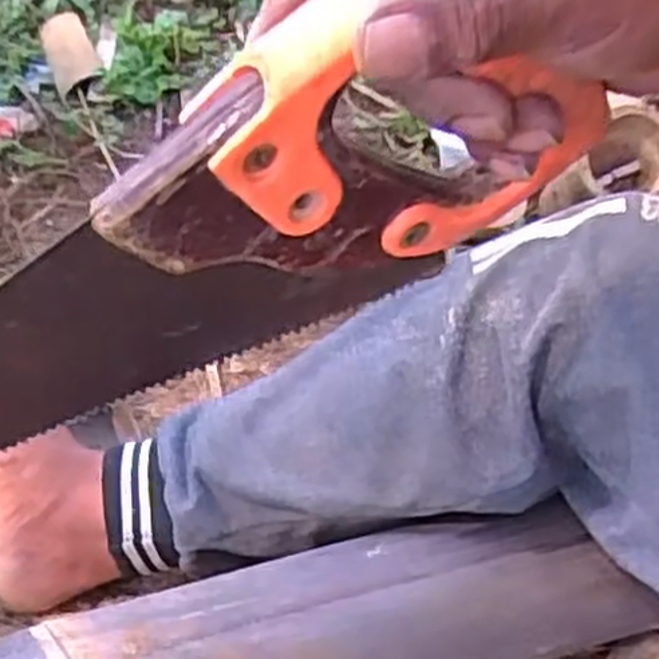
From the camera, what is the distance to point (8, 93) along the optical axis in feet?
3.407

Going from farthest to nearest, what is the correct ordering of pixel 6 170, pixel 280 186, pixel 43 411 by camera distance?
pixel 6 170 → pixel 43 411 → pixel 280 186

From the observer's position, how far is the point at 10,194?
0.947 m

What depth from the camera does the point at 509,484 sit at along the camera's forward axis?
1.768 feet

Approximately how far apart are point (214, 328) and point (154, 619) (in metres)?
0.188

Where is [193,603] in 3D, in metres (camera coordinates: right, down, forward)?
(-0.070, 0.141, 0.487)

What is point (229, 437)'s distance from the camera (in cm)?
58.7

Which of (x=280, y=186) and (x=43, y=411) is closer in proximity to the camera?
(x=280, y=186)

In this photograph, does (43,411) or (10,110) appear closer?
(43,411)

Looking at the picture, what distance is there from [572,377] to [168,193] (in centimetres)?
28.6

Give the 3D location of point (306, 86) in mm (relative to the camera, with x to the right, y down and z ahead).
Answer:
(-8, -65, 284)

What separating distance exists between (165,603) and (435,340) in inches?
8.09

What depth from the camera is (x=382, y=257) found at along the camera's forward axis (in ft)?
1.180

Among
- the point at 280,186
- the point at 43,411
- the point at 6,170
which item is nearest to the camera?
the point at 280,186

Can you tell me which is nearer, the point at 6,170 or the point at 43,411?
the point at 43,411

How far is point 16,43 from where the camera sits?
109.1 centimetres

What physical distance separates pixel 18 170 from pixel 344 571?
0.618 m

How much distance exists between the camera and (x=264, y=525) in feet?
1.899

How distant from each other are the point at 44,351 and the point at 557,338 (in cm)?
28.6

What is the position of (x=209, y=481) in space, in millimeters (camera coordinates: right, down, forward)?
(-72, 91, 573)

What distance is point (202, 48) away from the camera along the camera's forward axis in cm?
110.9

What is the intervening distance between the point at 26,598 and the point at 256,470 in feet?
0.621

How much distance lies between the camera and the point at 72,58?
41.97 inches
